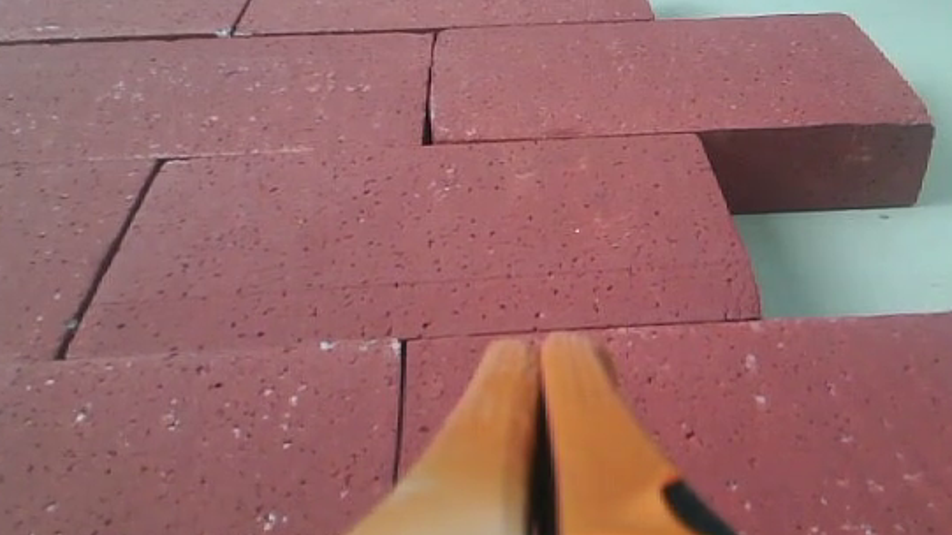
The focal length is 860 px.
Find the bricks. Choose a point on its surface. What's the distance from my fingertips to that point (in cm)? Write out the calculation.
Where the fingertips would meet: pixel (544, 401), depth ~ 12.0 cm
Bricks: pixel (412, 234), depth ~ 33.6 cm
Ahead = object depth - fingertip depth = 33.6 - 12.0 = 21.6 cm
Right of the fingertips ~ -5.2 cm
Down from the fingertips ~ -0.7 cm
Straight-line distance = sqrt(ahead**2 + right**2 + down**2) = sqrt(21.6**2 + (-5.2)**2 + (-0.7)**2) = 22.2 cm
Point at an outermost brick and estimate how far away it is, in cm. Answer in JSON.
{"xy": [683, 85], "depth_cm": 42.7}
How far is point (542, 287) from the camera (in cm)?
31.0
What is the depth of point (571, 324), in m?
0.295
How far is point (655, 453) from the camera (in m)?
0.087
